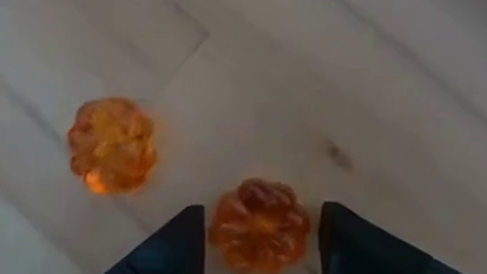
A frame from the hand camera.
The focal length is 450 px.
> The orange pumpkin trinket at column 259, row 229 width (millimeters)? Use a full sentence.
To fit around the orange pumpkin trinket at column 259, row 229, the fingers should spread 21 millimetres.
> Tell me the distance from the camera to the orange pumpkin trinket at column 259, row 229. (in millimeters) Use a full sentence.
The distance between the lens and the orange pumpkin trinket at column 259, row 229 is 105 millimetres.
